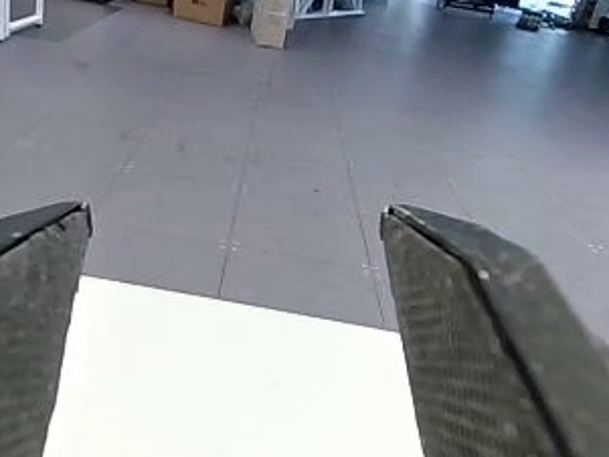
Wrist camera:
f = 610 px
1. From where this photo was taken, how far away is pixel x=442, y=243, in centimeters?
Approximately 8.1 cm.
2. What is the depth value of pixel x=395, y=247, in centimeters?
Approximately 9.8 cm.
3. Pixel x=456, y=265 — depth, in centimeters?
Approximately 7.6 cm.
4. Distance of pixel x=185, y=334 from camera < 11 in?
No.
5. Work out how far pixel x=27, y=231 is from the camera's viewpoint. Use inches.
Approximately 3.0 in.
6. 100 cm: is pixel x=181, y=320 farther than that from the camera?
No.
